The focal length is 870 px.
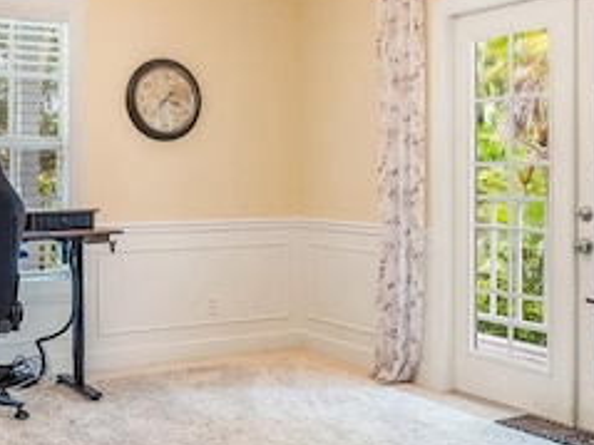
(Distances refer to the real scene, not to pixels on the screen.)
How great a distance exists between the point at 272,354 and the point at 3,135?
215 centimetres

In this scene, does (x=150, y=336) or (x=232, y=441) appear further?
(x=150, y=336)

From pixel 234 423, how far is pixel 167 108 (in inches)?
81.1

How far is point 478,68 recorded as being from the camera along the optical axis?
455 cm

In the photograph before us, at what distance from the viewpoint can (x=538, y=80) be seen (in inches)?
166

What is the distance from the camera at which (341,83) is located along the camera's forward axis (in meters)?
5.38

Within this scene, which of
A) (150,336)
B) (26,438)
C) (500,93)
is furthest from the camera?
(150,336)

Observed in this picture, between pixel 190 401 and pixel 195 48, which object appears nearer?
pixel 190 401

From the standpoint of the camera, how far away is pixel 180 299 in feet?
17.4

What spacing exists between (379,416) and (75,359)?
5.29 ft

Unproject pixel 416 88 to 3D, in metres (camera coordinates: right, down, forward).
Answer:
(0.64, -0.73, 4.68)

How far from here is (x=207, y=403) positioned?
434 cm

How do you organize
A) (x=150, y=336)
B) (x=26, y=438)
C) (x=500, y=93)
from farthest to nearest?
(x=150, y=336) > (x=500, y=93) > (x=26, y=438)

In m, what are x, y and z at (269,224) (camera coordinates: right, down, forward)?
(-0.19, 0.01, 5.66)

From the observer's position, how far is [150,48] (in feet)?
16.8

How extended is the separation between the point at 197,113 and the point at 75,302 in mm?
1451

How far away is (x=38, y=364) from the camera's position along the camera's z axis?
4781mm

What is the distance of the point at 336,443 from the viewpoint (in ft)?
12.3

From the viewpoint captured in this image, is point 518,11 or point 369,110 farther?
point 369,110

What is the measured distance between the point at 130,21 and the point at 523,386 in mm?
2972

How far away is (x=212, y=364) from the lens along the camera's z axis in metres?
5.21

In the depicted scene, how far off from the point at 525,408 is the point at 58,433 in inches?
87.1

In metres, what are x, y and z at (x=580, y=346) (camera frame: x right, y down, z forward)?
(1.28, 0.56, 4.06)
